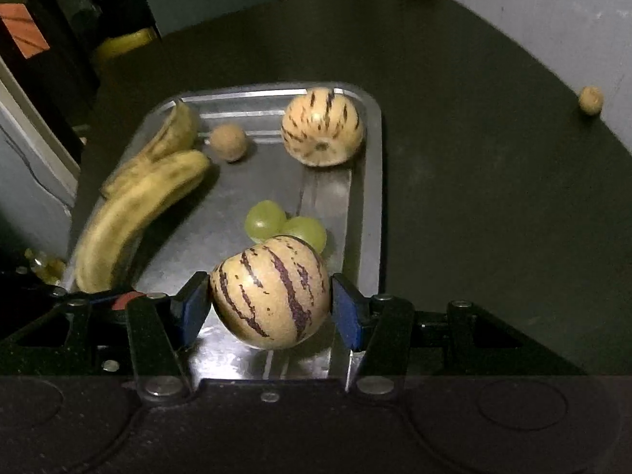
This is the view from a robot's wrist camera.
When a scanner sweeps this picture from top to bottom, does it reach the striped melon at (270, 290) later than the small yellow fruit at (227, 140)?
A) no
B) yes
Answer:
B) yes
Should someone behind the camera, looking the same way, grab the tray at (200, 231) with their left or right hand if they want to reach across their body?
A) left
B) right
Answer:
B) right
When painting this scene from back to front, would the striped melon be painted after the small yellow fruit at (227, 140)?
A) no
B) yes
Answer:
B) yes
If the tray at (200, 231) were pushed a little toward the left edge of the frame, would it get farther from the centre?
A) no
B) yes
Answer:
B) yes
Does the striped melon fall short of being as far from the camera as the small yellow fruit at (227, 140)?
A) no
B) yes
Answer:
B) yes
